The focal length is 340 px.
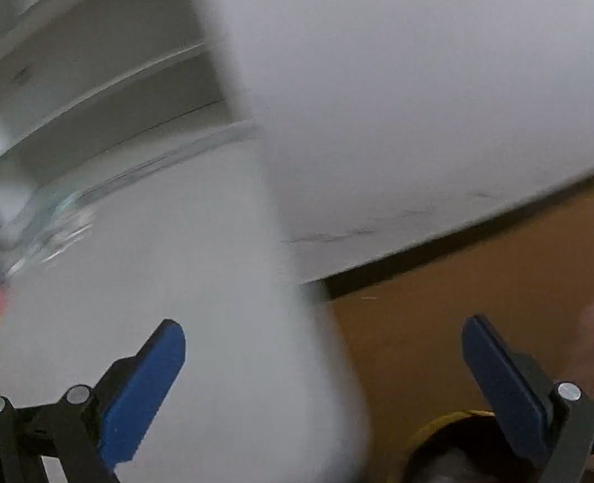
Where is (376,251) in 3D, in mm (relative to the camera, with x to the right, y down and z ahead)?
(207, 26, 869)

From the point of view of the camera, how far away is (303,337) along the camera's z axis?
16.8 centimetres

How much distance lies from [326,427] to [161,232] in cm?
22.1

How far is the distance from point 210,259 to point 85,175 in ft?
1.673

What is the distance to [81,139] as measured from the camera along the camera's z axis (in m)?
0.534

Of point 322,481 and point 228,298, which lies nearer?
point 322,481

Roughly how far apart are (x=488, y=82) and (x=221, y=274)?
77.8 centimetres

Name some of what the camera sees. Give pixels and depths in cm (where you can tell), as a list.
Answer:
- brown floor (433, 336)
- plain white wall (461, 58): 60.5 cm

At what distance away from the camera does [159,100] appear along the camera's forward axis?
1.780 feet

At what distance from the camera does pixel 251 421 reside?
0.137m

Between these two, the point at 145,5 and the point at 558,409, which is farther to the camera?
the point at 145,5

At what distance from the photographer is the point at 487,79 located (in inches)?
25.46

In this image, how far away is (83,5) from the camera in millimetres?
390

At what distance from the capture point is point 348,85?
23.53 inches

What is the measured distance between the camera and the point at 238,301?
0.197m

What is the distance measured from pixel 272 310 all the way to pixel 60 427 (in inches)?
5.48

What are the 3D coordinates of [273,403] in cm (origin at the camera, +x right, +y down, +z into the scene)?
(-1.1, 7.4, 14.2)

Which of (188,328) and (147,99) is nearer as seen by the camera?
(188,328)
